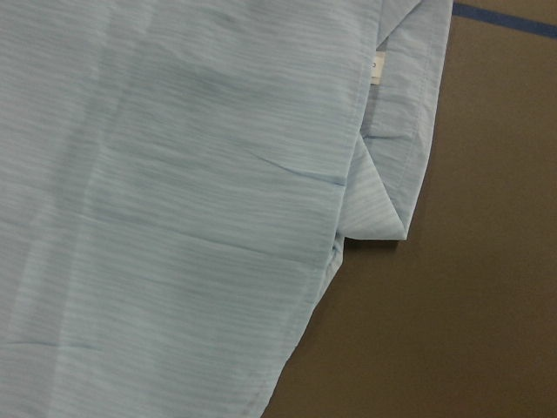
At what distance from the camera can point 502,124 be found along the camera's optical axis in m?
0.269

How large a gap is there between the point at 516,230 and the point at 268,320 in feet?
0.551

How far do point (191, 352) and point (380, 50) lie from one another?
23.0 cm

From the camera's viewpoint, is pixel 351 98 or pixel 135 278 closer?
pixel 135 278

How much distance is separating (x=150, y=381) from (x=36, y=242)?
109mm

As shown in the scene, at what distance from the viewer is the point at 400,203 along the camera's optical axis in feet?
0.836

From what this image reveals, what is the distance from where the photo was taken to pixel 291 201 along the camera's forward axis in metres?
0.253

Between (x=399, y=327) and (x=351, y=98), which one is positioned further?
(x=351, y=98)

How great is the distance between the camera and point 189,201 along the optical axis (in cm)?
25.4

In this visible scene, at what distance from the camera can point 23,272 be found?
0.242 meters

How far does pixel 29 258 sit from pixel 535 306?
12.32 inches

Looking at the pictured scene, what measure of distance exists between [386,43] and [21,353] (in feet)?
0.988

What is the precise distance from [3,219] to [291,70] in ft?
0.670

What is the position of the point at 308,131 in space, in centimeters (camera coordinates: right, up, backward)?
(1.9, 5.0, -26.2)

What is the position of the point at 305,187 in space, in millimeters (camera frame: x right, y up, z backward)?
(16, 13, -253)

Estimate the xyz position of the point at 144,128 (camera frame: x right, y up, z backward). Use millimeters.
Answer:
(-87, 51, -259)

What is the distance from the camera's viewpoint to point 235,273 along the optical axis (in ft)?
0.814

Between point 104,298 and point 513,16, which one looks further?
point 513,16

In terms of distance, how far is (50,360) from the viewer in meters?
0.236

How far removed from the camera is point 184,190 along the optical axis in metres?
0.255

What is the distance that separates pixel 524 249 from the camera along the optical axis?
0.838ft
